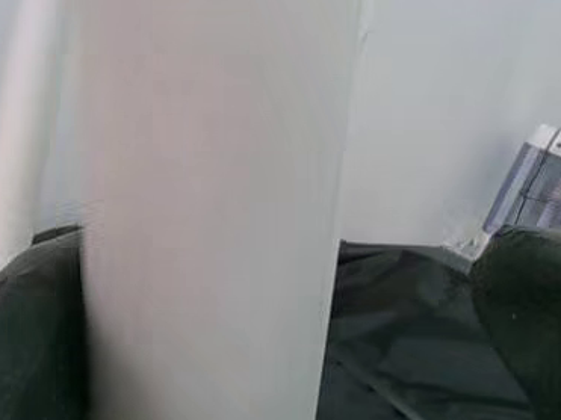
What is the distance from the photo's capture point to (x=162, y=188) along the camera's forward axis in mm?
66

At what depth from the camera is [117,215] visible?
0.068 metres

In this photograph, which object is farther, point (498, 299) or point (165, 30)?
point (498, 299)

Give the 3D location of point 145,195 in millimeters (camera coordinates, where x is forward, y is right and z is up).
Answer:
(66, -15, 2)

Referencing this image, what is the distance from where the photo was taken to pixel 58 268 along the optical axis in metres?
0.073

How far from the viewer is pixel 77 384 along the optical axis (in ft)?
0.234

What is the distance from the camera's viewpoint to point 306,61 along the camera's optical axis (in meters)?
0.065

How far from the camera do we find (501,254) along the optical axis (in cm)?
9.1

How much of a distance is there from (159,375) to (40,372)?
14 mm

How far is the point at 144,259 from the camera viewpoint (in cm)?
6.8

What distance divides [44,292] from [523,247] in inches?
2.54

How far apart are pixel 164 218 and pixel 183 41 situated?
0.061 ft

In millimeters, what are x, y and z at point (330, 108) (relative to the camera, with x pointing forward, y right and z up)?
(70, 6, 11)

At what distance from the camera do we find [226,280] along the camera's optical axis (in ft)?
0.227

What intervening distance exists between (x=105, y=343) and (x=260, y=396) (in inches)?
0.78

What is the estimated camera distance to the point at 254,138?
0.065 meters

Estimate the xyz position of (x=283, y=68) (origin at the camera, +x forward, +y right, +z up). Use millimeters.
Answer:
(64, 0, 15)

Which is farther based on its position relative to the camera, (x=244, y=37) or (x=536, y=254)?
(x=536, y=254)

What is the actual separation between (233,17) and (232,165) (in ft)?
0.049

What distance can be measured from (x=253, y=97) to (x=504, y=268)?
0.048m
